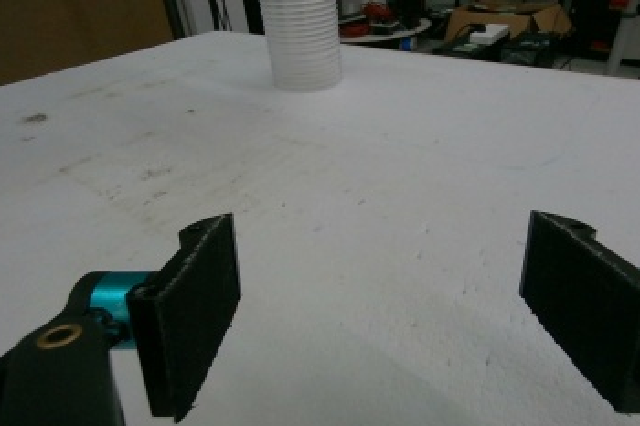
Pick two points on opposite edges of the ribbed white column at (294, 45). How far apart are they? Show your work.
Actual size ≈ 6.6 cm
Endpoints: (267, 47), (338, 42)
Size in the image = √((338 − 267)² + (47 − 42)²) = 71 px
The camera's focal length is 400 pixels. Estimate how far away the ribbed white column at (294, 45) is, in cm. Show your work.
Distance from the camera = focal length × actual size ÷ size in the image = 400 × 6.6 ÷ 71 = 37.2 cm
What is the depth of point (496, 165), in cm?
24.4
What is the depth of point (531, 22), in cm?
181.6
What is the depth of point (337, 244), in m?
0.197
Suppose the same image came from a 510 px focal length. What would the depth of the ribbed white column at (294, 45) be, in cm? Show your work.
Distance from the camera = focal length × actual size ÷ size in the image = 510 × 6.6 ÷ 71 = 47.4 cm
